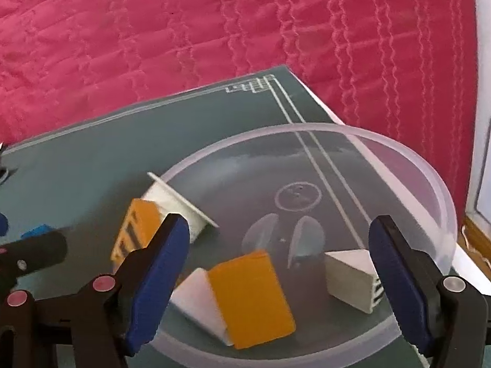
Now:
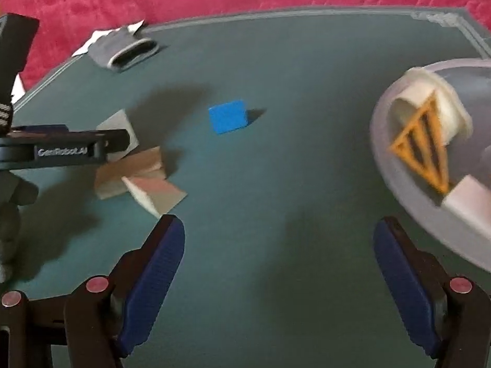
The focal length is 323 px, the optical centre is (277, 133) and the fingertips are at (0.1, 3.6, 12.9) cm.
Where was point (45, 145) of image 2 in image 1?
out of view
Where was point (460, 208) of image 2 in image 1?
[183, 305]
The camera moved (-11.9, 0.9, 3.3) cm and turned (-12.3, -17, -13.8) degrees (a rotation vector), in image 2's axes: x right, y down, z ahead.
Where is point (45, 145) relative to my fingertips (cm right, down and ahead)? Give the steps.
Match in image 1: out of view, so can't triangulate
Depth ≈ 16.1 cm
Right of the camera ≈ -14.3 cm
Down from the camera ≈ 0.7 cm
From the fingertips = (right, down, depth) - fingertips = (-14.3, 0.7, 16.1) - (0.1, 3.6, 12.9) = (-14.4, -2.9, 3.2) cm
Would closing now pinch that exact spot? no
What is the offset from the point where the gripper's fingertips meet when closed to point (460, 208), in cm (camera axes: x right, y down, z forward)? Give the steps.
Match in image 1: (183, 305)
Lens distortion: too large to triangulate
Depth ≈ 15.1 cm
Right of the camera ≈ 10.0 cm
Down from the camera ≈ 4.1 cm
From the fingertips = (right, down, depth) - fingertips = (10.0, 4.1, 15.1) - (0.1, 3.6, 12.9) = (9.9, 0.5, 2.2) cm
Would closing now pinch that exact spot? no
